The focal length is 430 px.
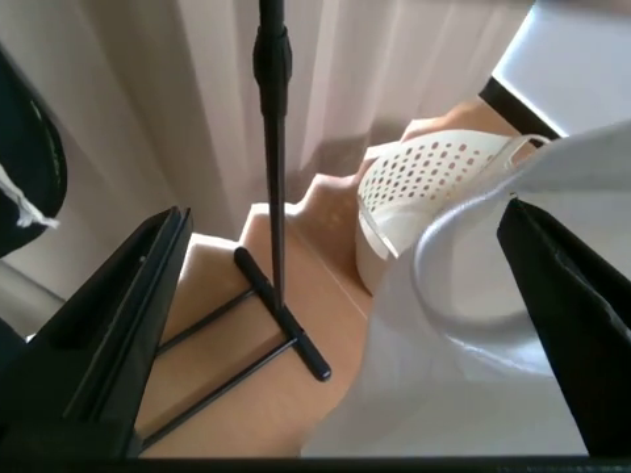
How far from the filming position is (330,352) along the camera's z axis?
3.572 ft

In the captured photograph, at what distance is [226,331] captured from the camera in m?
1.11

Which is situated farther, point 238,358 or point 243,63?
point 238,358

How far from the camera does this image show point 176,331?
108.1 cm

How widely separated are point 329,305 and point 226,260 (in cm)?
30.7

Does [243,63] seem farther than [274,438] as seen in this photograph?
No

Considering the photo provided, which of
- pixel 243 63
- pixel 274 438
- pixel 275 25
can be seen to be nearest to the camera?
pixel 275 25

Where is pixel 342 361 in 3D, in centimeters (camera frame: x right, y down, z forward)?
(6.8, 31.8, 107.6)

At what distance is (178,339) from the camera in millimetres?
1073

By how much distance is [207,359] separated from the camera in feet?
3.53

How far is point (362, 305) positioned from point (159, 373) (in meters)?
0.54

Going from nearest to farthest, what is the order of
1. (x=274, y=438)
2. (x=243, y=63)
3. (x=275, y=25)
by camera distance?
(x=275, y=25)
(x=243, y=63)
(x=274, y=438)

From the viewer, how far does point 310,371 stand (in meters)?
1.06

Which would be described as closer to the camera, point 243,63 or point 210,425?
point 243,63

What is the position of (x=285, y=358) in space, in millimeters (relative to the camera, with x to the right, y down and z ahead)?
(-75, 310, 1081)

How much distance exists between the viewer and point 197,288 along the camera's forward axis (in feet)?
3.73

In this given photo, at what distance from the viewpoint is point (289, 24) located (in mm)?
674

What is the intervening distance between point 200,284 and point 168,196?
1.123ft

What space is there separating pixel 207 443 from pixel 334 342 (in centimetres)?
38.5

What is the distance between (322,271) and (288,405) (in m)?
0.37

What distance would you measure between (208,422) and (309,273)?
0.46 m

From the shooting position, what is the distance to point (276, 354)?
1075 millimetres

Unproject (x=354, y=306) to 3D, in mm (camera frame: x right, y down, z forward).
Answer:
(104, 190, 1150)
